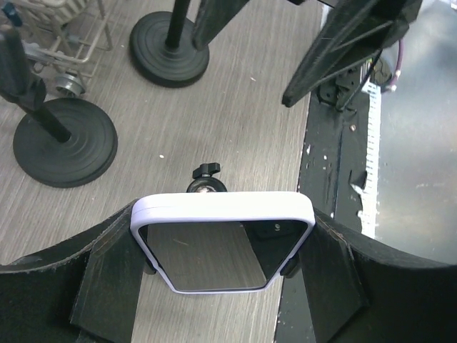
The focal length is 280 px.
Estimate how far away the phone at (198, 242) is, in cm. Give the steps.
True size ≈ 7.2 cm
Edges: (139, 244), (304, 240)
Apparent size = √((304 − 139)² + (244 − 240)²) = 165 px
Depth = focal length × true size ÷ apparent size = 280 × 7.2 ÷ 165 = 12.2 cm
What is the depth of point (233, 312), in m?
0.329
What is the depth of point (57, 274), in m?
0.062
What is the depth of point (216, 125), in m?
0.393
